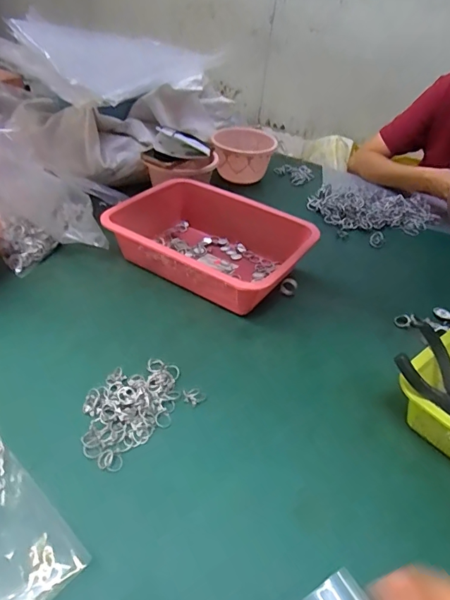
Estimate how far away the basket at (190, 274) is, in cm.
72.8
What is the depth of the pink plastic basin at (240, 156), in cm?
101.2
